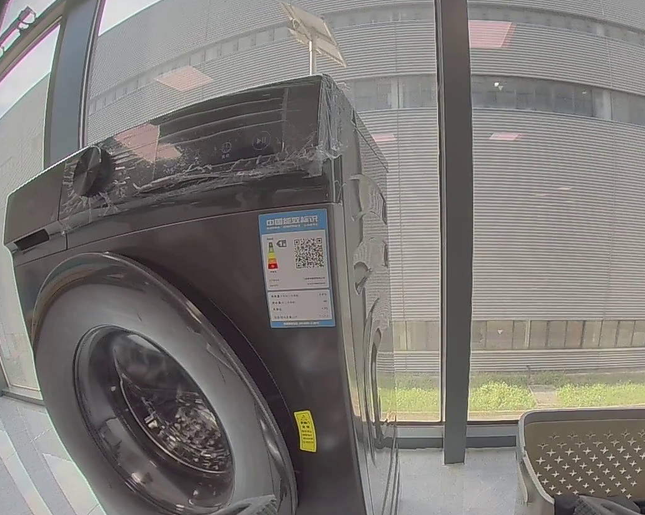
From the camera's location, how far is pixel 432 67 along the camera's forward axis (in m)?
0.861

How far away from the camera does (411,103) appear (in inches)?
34.73

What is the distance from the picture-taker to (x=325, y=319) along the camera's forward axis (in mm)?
310

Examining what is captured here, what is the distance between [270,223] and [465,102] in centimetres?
64.8

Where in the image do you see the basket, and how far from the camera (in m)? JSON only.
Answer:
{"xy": [619, 457], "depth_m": 0.384}

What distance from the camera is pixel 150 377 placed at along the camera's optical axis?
500 millimetres

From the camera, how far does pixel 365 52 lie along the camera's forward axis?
0.915 m

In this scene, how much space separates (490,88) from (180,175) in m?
0.850

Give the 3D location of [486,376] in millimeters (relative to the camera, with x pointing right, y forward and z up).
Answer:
(502, 873, -362)

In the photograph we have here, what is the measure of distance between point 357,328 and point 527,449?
1.490 feet

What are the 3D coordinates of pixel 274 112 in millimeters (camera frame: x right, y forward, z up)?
(-48, 308, 134)

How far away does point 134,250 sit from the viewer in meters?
0.372

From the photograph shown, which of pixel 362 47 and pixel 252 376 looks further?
pixel 362 47

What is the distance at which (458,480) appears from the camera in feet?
2.319

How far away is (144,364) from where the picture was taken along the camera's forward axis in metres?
0.490

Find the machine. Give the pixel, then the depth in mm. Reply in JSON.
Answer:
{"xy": [203, 346], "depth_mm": 308}

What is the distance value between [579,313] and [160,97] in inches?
62.66

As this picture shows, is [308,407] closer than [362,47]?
Yes

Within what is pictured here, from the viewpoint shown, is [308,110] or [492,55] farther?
[492,55]
